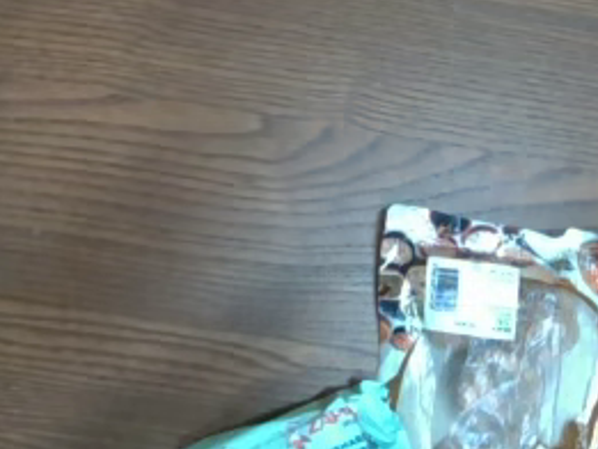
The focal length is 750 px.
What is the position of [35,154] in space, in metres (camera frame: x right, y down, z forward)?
(-0.146, -0.039, 0.414)

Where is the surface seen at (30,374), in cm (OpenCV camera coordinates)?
(-14.4, 8.1, 40.3)

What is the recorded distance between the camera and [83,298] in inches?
16.07

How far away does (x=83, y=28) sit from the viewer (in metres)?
0.422

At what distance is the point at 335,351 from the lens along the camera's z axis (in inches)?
16.26

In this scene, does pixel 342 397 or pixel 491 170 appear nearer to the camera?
pixel 342 397

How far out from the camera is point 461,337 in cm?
40.3

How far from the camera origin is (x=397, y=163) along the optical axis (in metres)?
0.425

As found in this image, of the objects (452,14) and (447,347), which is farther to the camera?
(452,14)

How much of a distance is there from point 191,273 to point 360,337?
0.329ft

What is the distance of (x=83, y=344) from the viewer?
1.331 ft

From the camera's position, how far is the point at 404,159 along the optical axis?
425mm

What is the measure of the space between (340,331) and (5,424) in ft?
0.613

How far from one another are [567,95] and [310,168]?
0.158 m

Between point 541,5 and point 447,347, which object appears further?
point 541,5

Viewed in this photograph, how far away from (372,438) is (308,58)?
0.213 m

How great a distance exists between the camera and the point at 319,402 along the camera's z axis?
0.389 metres

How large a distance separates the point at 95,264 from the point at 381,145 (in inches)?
6.82

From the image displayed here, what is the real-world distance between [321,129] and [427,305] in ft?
0.378

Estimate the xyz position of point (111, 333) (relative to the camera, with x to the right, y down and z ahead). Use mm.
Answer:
(-102, 59, 407)

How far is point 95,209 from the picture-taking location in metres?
0.413
